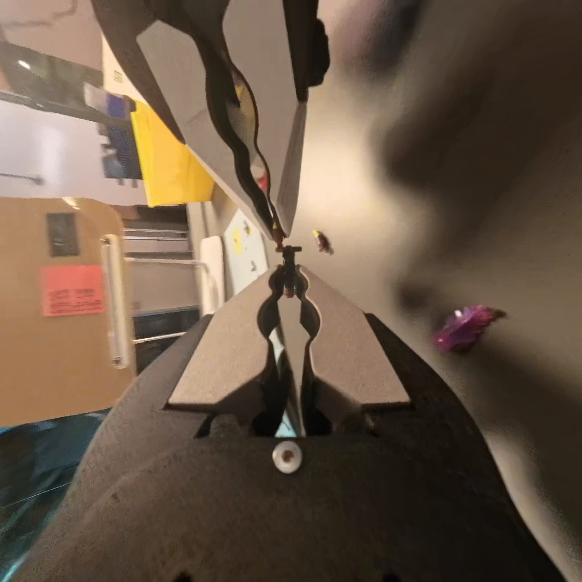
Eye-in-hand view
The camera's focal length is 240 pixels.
From where this photo was taken, how far away is the spot at pixel (159, 165)? Reply in plain English.
Answer:
Looking through the camera, the spot at pixel (159, 165) is about 348 millimeters away.
Estimate depth: the spot at pixel (355, 288). Reply in plain English.
Answer:
The camera is separated from the spot at pixel (355, 288) by 166 millimeters.
Estimate, in the real 3D scene, the distance from the spot at pixel (145, 288) to the spot at pixel (355, 288). Reply in plain English.
Answer:
The straight-line distance between the spot at pixel (145, 288) and the spot at pixel (355, 288) is 4213 millimeters.
Find how much deeper the spot at pixel (145, 288) is than the spot at pixel (199, 209) in this image. Reply in plain English.
Answer:
Compared with the spot at pixel (199, 209), the spot at pixel (145, 288) is farther from the lens by 3176 millimeters.
how much behind the spot at pixel (88, 306) is the spot at pixel (65, 155)
Reply in plain English.
Answer:
The offset in depth of the spot at pixel (65, 155) relative to the spot at pixel (88, 306) is 3634 millimeters.
Estimate how far the spot at pixel (159, 165) lies from the spot at pixel (168, 119) in the physical scene. Reply in plain English.
Answer:
Taking depth into account, the spot at pixel (168, 119) and the spot at pixel (159, 165) are 284 millimeters apart.
what depth is the spot at pixel (168, 119) at
Reply in plain English.
Answer:
From the look of it, the spot at pixel (168, 119) is 115 millimeters from the camera.
